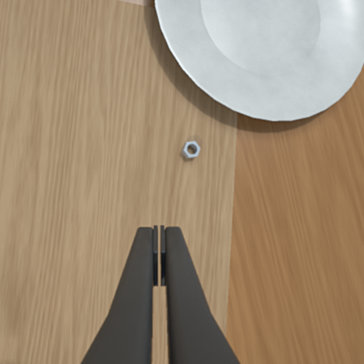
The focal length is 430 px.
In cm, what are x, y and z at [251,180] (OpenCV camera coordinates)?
(6.0, -0.1, 37.9)

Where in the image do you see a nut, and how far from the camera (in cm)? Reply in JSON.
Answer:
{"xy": [195, 147], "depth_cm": 36.3}

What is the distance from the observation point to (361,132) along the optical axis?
0.418 meters

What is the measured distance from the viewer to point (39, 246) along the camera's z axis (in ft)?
1.054

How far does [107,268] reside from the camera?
0.334m

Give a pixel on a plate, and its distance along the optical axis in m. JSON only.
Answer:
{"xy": [269, 49], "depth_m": 0.393}

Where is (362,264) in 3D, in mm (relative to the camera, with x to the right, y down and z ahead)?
(166, 76, 404)

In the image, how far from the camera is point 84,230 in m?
0.332

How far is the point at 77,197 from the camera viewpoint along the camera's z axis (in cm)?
33.3

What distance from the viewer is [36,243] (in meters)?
0.321

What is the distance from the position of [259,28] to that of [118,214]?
0.208 meters

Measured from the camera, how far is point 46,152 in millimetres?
330

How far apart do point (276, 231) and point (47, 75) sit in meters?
0.229

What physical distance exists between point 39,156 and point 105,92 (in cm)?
7.3

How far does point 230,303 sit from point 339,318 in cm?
10.6

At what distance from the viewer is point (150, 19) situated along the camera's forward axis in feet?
1.201
